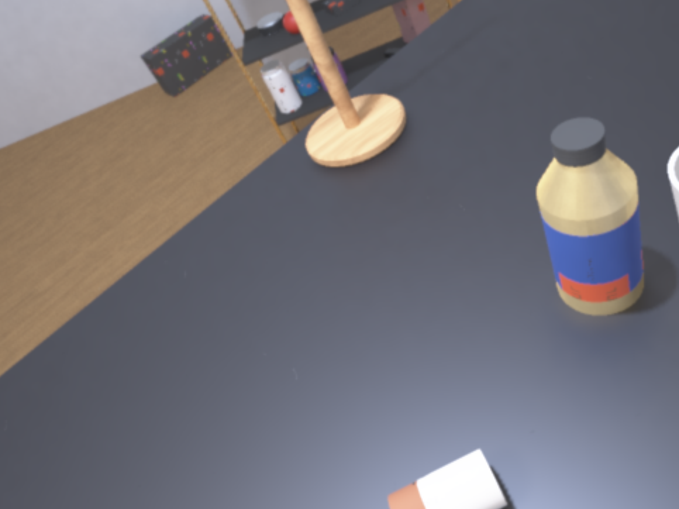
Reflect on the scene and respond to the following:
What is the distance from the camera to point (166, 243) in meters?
0.680

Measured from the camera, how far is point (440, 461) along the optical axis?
0.383 metres

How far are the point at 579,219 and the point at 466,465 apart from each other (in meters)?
0.158

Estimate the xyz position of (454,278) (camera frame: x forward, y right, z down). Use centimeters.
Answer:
(48.0, 9.4, 1.9)

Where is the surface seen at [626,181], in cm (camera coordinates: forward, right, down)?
(34.1, 17.0, -4.4)

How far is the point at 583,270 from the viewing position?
37.6 cm

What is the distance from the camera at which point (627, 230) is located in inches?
13.91

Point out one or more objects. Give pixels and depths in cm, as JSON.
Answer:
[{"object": "battery", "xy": [445, 501], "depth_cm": 33.3}, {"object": "bottle", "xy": [592, 220], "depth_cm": 34.2}]

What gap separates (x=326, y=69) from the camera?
2.025 ft

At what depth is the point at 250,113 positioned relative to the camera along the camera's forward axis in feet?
8.148

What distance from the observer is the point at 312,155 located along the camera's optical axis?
26.36 inches

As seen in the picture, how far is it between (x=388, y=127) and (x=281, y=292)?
0.734 ft

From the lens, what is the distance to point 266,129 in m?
2.336
